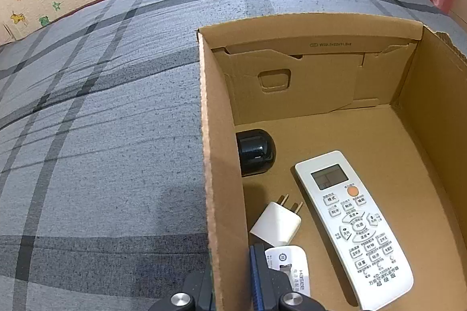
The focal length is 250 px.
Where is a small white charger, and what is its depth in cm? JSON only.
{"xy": [276, 225], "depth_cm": 17.0}
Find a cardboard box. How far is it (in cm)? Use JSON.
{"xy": [385, 91], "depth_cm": 22.4}
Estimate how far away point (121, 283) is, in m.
0.182
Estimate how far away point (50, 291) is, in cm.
17.8
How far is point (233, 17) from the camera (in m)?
0.379
